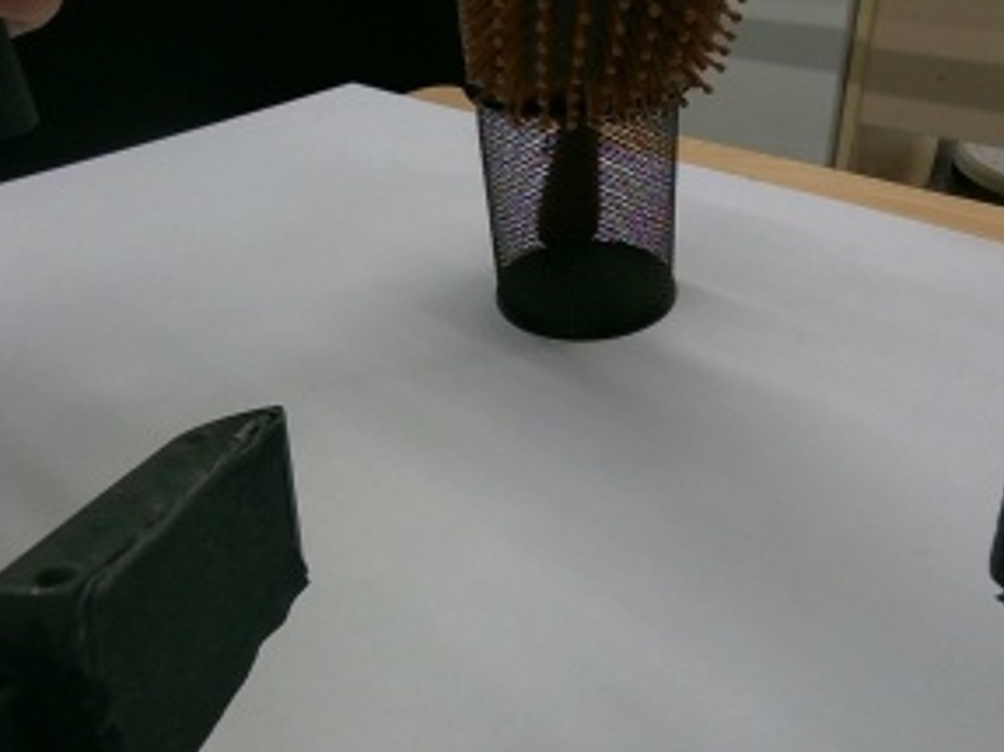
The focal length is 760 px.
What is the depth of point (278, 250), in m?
0.41
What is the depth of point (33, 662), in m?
0.06
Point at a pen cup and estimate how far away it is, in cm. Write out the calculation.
Position in the image: (578, 176)
Opposite edges: (492, 221), (674, 224)
Size in the image = √((674 - 492)² + (224 - 221)²) = 182 px
Physical size ≈ 7.5 cm
Depth = focal length · physical size / size in the image = 760 · 7.5 / 182 = 31.3 cm
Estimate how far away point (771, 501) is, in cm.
24.3
